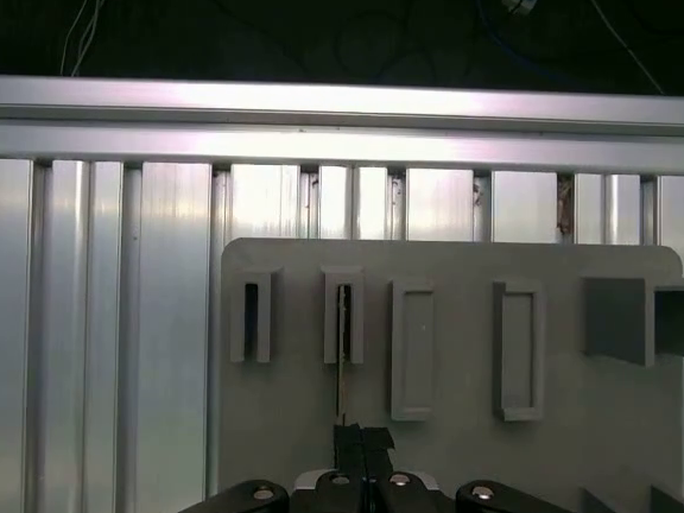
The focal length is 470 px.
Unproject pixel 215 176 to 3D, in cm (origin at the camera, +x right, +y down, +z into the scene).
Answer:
(-5.8, -3.7, 21.6)

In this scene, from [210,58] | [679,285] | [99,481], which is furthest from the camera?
[210,58]

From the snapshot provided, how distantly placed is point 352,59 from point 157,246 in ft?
3.129

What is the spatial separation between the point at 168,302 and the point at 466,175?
5.79 inches

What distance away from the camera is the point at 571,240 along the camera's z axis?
221 millimetres

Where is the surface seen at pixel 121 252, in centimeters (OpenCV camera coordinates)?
(-9.9, -0.2, 20.9)

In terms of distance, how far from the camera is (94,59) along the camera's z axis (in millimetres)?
1020

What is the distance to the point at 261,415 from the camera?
0.202m

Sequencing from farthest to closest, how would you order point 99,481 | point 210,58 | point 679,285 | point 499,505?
point 210,58
point 99,481
point 679,285
point 499,505

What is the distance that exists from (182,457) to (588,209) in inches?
8.54

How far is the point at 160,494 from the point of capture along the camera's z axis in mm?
203

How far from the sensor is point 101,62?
102.1 cm

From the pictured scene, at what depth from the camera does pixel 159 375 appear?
205 millimetres

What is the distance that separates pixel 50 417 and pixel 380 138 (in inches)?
7.62

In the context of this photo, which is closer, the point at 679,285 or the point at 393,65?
the point at 679,285

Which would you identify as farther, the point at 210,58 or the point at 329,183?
the point at 210,58

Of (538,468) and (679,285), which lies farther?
(538,468)

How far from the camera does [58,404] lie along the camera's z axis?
0.663 ft

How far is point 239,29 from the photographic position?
103.9cm

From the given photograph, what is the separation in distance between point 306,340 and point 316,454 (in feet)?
0.163

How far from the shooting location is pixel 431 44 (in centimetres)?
106.5

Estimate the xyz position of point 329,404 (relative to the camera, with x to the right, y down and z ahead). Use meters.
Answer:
(-0.005, 0.064, 0.203)

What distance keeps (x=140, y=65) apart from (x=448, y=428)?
1075mm
